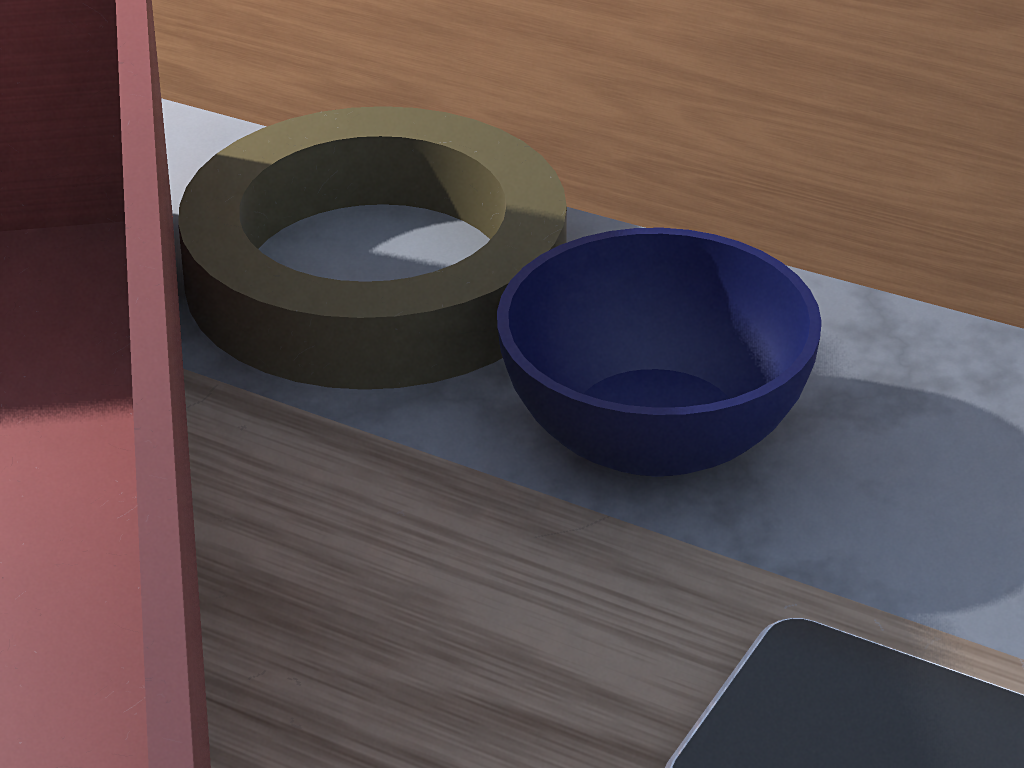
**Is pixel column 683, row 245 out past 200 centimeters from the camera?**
No.

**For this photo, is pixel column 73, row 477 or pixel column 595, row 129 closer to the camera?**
Pixel column 73, row 477.

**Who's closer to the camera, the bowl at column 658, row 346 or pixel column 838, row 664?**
Pixel column 838, row 664.

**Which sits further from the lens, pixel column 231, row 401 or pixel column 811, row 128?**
Pixel column 811, row 128.

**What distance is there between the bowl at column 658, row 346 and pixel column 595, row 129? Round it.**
Around 33 centimeters.

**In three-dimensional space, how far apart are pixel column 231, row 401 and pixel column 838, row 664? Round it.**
Around 19 centimeters.

